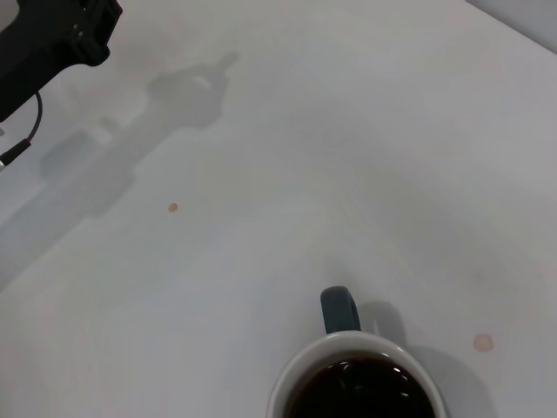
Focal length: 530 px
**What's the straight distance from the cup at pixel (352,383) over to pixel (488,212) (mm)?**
Approximately 155 millimetres.

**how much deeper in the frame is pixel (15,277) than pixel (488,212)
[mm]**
Approximately 66 millimetres.

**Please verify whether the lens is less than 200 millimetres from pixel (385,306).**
No.

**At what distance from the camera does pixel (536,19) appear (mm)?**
Approximately 411 millimetres.

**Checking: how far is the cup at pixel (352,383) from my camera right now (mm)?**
Approximately 276 millimetres.

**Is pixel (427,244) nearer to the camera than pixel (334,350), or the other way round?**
Pixel (334,350).

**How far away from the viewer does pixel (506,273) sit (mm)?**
Approximately 330 millimetres.

